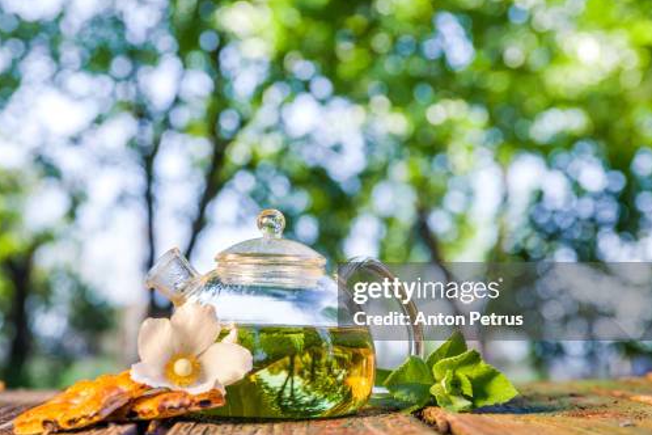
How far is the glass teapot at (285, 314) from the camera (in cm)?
65.4
